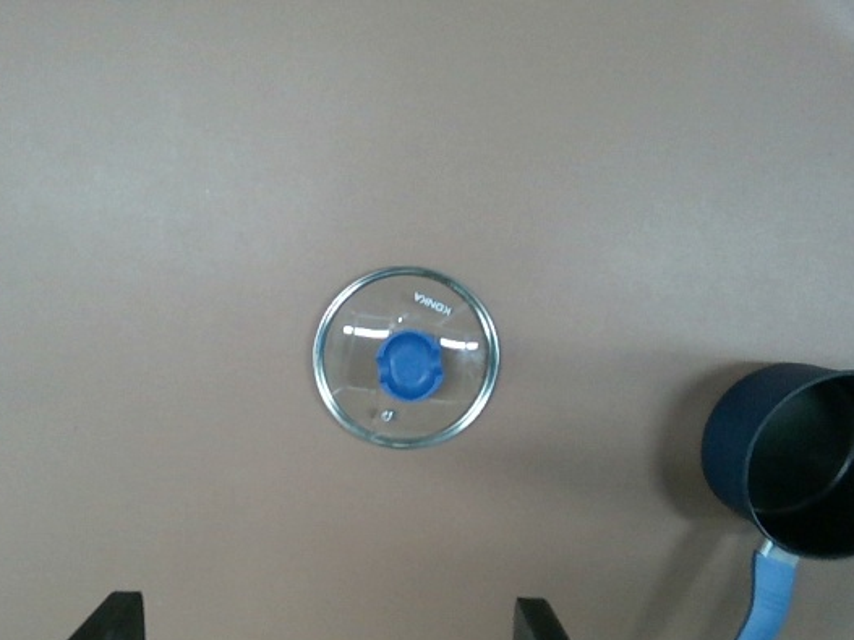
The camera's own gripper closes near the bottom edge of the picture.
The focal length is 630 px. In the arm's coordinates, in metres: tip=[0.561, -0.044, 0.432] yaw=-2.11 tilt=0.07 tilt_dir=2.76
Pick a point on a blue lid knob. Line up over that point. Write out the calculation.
Blue lid knob: at (409, 355)
Going straight down, the gripper lands at: (354, 389)
Gap right in the picture ~ 0.048 m
Gap up in the picture ~ 0.038 m
Picture right, in the arm's axes = (cos(yaw), sin(yaw)) = (cos(-2.11), sin(-2.11)) = (-0.513, -0.858)
Picture up, in the arm's axes = (-sin(yaw), cos(yaw)) = (0.858, -0.513)
Move = gap right * picture right + gap up * picture up = 0.048 * (-0.513, -0.858) + 0.038 * (0.858, -0.513) = (0.008, -0.061) m
New position = tip + move = (0.561, -0.044) + (0.008, -0.061) = (0.569, -0.105) m
Length of the move = sqrt(0.008**2 + (-0.061)**2) = 0.062 m
Lined up before moving (within 0.02 m)? 0.062 >= 0.02, so no
